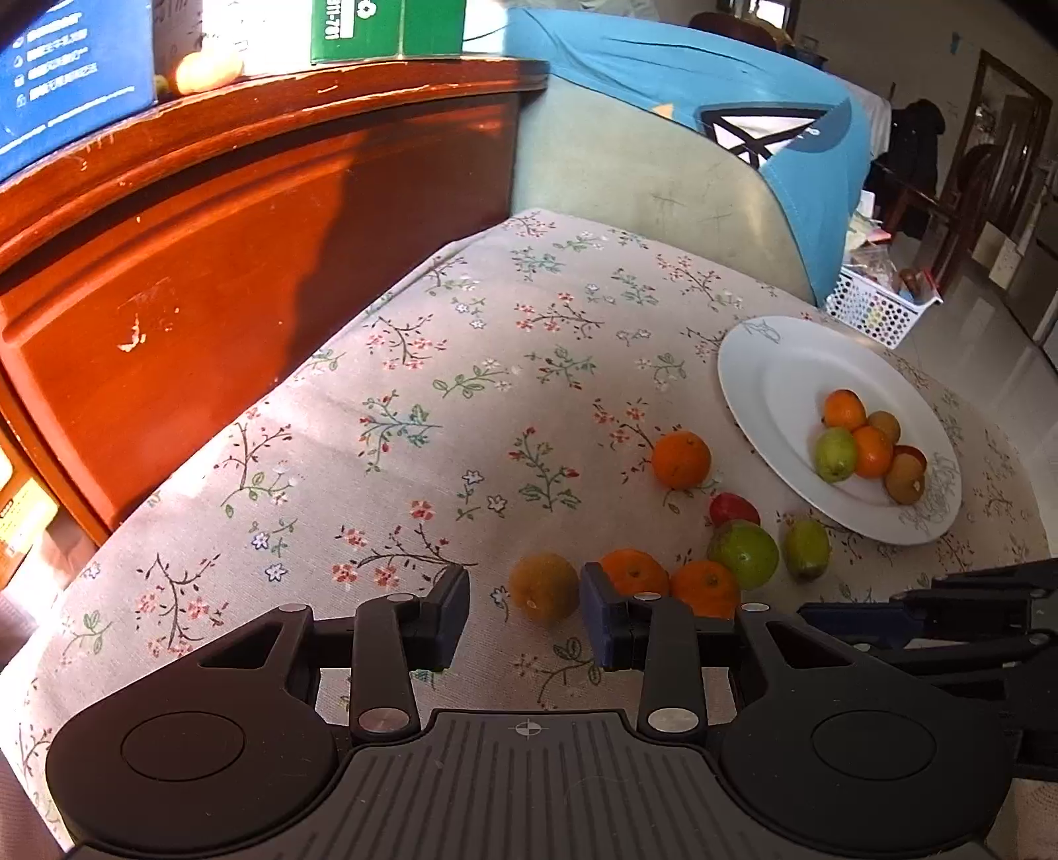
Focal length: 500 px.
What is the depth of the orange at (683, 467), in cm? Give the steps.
Actual size: about 2.9 cm
Opposite edges: (672, 432), (690, 487)
Size in the image = sqrt((690 - 672)^2 + (487 - 432)^2) = 58 px
Depth = focal length * actual size / size in the image = 500 * 2.9 / 58 = 25.0 cm
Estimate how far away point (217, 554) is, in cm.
19.0
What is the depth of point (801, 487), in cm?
23.6
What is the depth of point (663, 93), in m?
0.330
